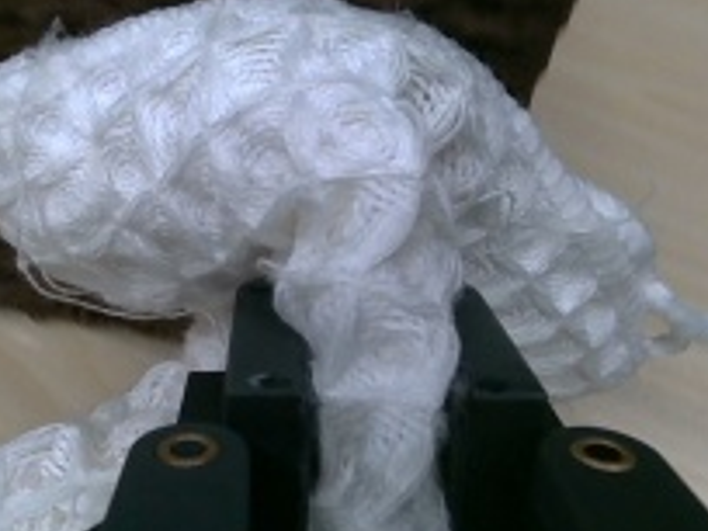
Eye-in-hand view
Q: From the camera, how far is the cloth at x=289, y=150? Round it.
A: 8 cm.
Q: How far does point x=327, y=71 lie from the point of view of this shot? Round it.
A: 8 cm.
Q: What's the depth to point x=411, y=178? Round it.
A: 8 cm.
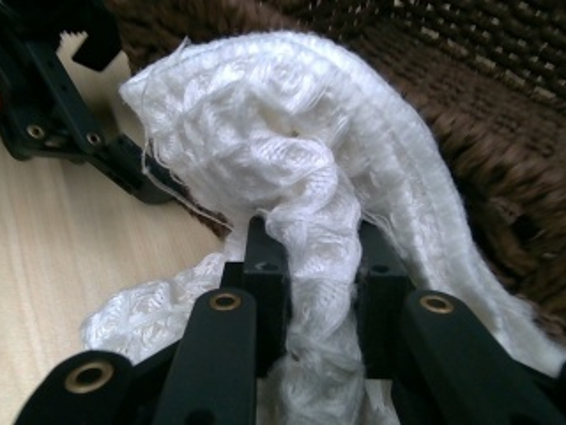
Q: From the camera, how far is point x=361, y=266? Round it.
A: 8 cm.
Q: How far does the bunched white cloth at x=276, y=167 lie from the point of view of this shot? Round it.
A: 8 cm.
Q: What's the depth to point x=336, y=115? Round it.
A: 9 cm.
